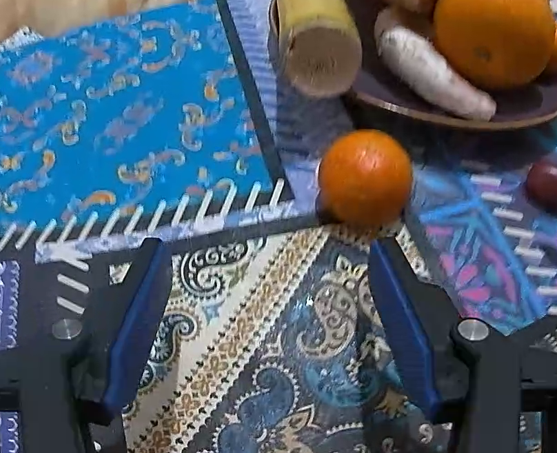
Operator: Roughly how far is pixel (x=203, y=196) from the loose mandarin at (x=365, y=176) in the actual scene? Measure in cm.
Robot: About 6.8 centimetres.
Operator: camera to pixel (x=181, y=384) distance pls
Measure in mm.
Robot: About 134 millimetres.
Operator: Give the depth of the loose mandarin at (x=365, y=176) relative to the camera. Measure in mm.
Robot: About 150 millimetres.
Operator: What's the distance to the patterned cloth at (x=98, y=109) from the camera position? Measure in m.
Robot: About 0.203 metres.
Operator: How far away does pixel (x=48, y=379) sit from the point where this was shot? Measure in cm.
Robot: About 6.5 centimetres.
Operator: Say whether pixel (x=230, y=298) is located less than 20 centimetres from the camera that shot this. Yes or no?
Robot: Yes.
